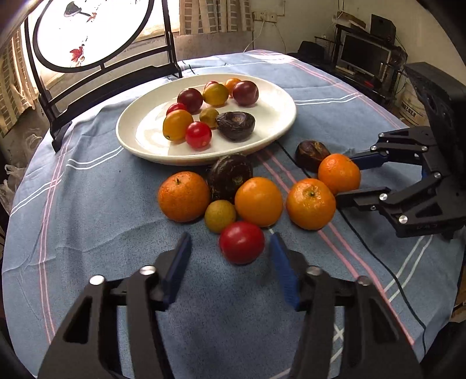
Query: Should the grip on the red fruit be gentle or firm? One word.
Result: Gentle
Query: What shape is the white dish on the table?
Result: The white dish is oval.
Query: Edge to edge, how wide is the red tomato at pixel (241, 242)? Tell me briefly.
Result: Around 0.031 meters, I'd say.
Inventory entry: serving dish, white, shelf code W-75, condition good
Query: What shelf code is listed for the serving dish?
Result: The serving dish's shelf code is W-75.
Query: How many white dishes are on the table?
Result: Just one
